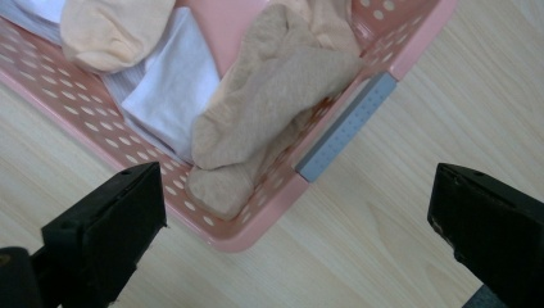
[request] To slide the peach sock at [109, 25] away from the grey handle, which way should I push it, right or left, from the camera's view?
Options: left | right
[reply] left
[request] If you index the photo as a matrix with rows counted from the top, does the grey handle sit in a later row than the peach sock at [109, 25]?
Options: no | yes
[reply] yes
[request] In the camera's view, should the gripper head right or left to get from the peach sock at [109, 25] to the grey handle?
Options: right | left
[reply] right
